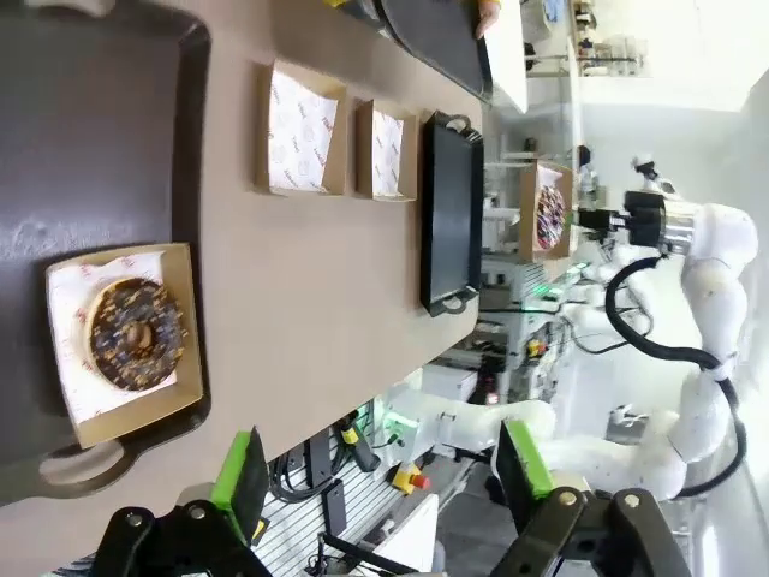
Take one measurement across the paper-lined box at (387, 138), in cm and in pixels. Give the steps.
Actual size ≈ 15.2 cm
Edge pixels: (387, 102), (387, 200)
Apparent size = 200 - 102 = 98 px
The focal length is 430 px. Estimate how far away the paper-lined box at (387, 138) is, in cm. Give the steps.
Distance from the camera = focal length * actual size / apparent size = 430 * 15.2 / 98 = 66.7 cm
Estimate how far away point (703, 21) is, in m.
2.888
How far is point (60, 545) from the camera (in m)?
0.266
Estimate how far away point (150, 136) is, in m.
0.324
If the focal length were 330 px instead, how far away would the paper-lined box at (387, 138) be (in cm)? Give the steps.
Distance from the camera = focal length * actual size / apparent size = 330 * 15.2 / 98 = 51.2 cm
